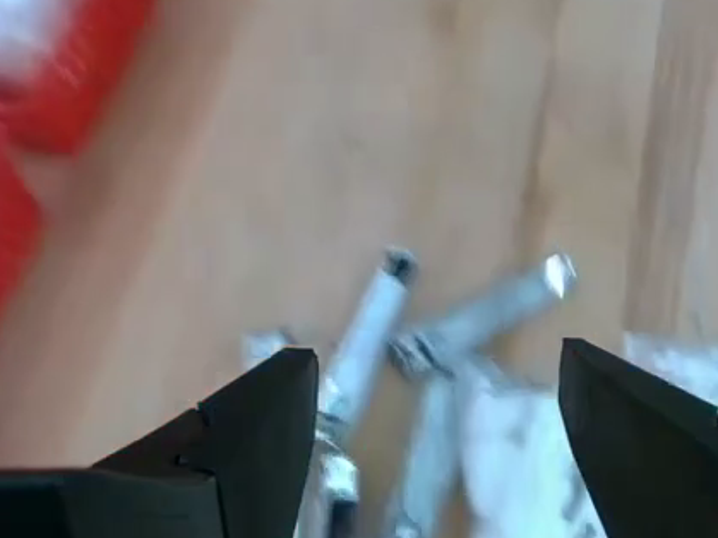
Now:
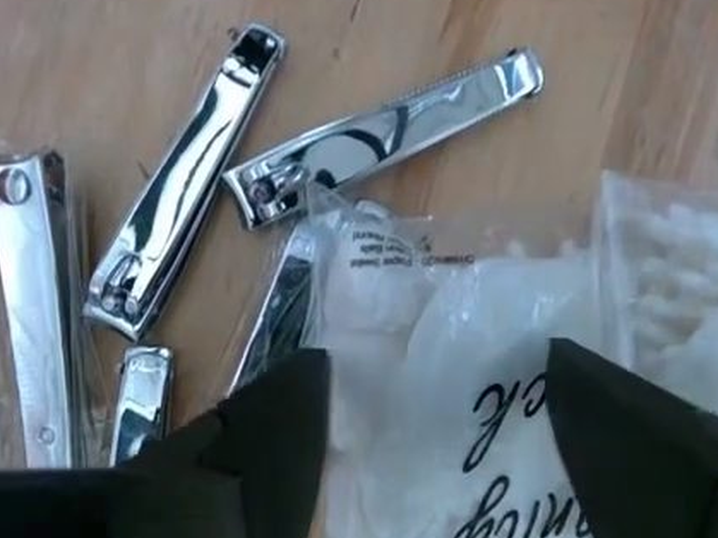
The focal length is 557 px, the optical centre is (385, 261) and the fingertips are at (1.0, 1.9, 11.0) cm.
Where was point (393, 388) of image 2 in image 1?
[516, 474]
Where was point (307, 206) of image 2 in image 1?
[444, 362]
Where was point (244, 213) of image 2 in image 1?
[402, 367]
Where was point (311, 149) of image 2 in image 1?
[443, 327]
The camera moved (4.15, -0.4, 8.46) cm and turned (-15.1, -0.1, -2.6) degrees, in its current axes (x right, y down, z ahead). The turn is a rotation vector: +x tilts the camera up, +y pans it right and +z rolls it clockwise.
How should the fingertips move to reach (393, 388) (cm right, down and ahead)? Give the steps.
Same point in image 1: (516, 474)
Lens distortion: small
Corrected for the turn = (516, 474) rotated by (15.1, 0.1, 2.6) degrees = (503, 323)
Shift in x = 503 - 393 = 110 px
Pixels from centre = 503 - 385 = 118 px
Depth = (focal length * move right - pixels from centre * move ahead) / shift = (557 * 4.15 - 118 * 8.46) / 110 = (2311.55 - 998.28) / 110 = 1313.27 / 110 = 11.9 cm
Right of the camera = (x - centre x) * depth / focal length = (393 - 385) * 11.9 / 557 = 0.2 cm
Down from the camera = (y - centre y) * depth / focal length = (388 - 261) * 11.9 / 557 = 2.7 cm
From the fingertips = (right, down, depth) - fingertips = (0.2, 2.7, 11.9) - (1.0, 1.9, 11.0) = (-0.8, 0.8, 0.9) cm
Would the fingertips close on that exact spot? maybe
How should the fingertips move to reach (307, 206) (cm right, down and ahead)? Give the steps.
Same point in image 1: (444, 362)
Lens distortion: small
Corrected for the turn = (444, 362) rotated by (15.1, 0.1, 2.6) degrees = (443, 217)
Shift in x = 443 - 307 = 136 px
Pixels from centre = 443 - 385 = 58 px
Depth = (focal length * move right - pixels from centre * move ahead) / shift = (557 * 4.15 - 58 * 8.46) / 136 = (2311.55 - 490.68) / 136 = 1820.87 / 136 = 13.4 cm
Right of the camera = (x - centre x) * depth / focal length = (307 - 385) * 13.4 / 557 = -1.9 cm
Down from the camera = (y - centre y) * depth / focal length = (206 - 261) * 13.4 / 557 = -1.3 cm
From the fingertips = (right, down, depth) - fingertips = (-1.9, -1.3, 13.4) - (1.0, 1.9, 11.0) = (-2.9, -3.2, 2.4) cm
Would the fingertips close on that exact spot? no
